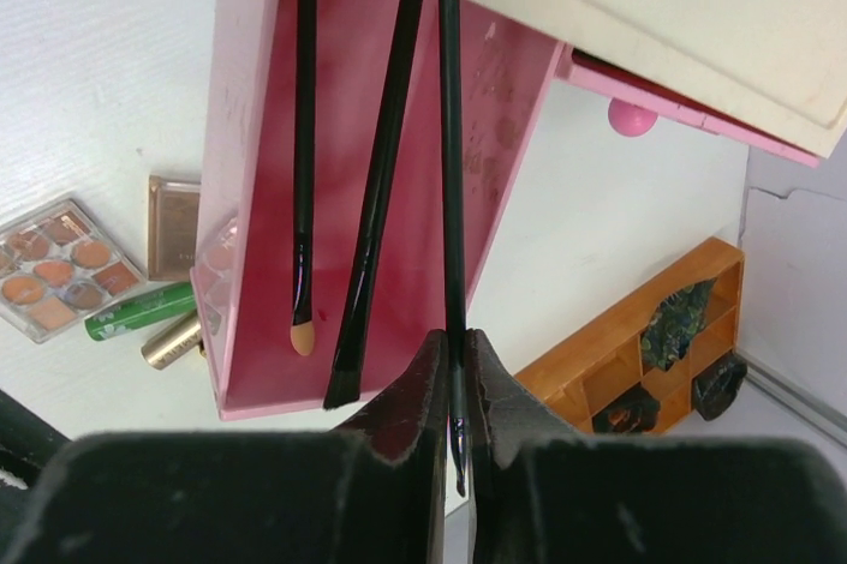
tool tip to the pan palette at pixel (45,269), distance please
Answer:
284 mm
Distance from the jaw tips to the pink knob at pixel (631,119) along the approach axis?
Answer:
93 mm
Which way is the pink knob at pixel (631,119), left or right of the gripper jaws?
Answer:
right
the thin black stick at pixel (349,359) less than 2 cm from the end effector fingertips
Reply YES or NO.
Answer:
NO
